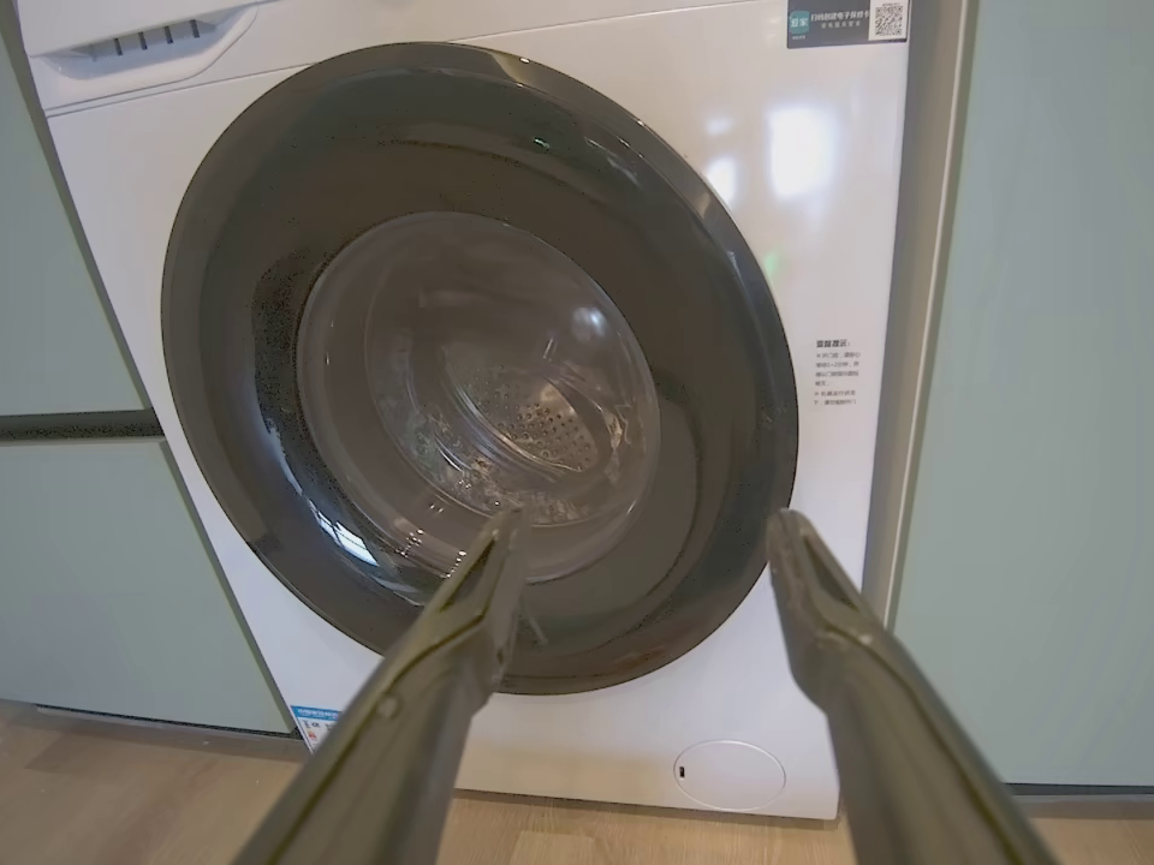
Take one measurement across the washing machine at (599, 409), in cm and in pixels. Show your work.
Actual size: about 59.5 cm
Edge pixels: (154, 409), (876, 409)
Size in pixels = 876 - 154 = 722 px
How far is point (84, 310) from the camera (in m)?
0.483
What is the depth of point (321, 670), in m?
0.610
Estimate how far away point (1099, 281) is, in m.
0.392
